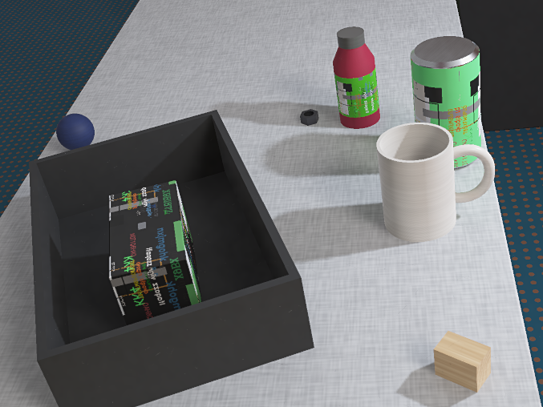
Input: what's the real distance the mug at (x=424, y=182) to the box at (x=151, y=252)
Reply in plain English.
Output: About 242 mm apart.
Input: Give the 3D distance separating the bottle at (x=355, y=80) and the block at (x=462, y=360). Reply in plain English.
Output: Looks like 395 mm.
Input: the depth at the block at (x=462, y=360)? Reply in plain English.
Output: It's about 568 mm away.
Input: depth of the box at (x=151, y=252)
Reply in plain English.
Output: The camera is 649 mm from the box at (x=151, y=252).
Input: Which object lies further away from the lens, point (x=496, y=153) or the bottle at (x=355, y=80)? Reply in plain English.
Output: Point (x=496, y=153) is more distant.
